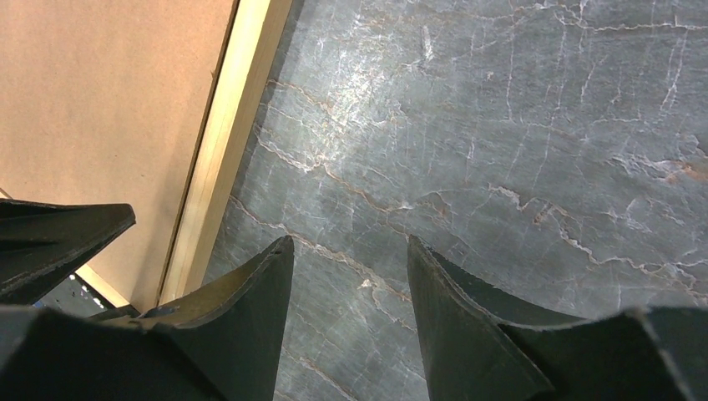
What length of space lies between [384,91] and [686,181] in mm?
112

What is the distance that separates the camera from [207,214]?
0.193 metres

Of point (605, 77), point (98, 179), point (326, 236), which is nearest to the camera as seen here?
point (605, 77)

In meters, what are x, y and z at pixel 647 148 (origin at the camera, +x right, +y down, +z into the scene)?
(0.102, -0.019, 0.123)

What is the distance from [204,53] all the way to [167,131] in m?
0.047

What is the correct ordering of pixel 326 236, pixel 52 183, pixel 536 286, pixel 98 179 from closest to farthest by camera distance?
pixel 536 286, pixel 326 236, pixel 98 179, pixel 52 183

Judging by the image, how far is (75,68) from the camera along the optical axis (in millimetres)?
211

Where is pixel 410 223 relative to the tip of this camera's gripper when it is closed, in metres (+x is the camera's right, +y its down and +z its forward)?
(0.027, -0.007, 0.013)

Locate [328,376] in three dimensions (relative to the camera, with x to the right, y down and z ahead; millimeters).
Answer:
(-13, 97, 201)

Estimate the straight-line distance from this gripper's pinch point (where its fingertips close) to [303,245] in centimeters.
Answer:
4.6

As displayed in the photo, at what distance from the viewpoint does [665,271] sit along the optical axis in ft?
0.421

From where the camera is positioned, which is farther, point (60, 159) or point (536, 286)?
point (60, 159)

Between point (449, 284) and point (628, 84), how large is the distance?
3.80 inches

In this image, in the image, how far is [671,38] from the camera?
0.115 meters

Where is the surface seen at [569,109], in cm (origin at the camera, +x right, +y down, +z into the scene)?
(7.9, -3.4, 12.9)

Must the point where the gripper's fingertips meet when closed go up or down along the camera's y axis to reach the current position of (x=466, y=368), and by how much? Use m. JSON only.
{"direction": "down", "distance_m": 0.017}

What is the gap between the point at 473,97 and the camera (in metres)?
0.141

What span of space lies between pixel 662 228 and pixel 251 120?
0.584ft

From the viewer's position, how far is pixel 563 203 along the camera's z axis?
136 mm

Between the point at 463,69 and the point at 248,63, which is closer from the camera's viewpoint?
the point at 463,69

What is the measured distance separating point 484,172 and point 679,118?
0.207 feet

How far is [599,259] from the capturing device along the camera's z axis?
13.6 cm

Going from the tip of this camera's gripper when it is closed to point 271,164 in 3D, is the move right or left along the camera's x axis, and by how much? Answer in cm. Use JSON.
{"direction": "left", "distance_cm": 4.0}

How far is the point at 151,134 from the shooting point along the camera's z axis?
0.195 meters

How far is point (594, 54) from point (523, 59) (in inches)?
0.88

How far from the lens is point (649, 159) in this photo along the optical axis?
123 mm
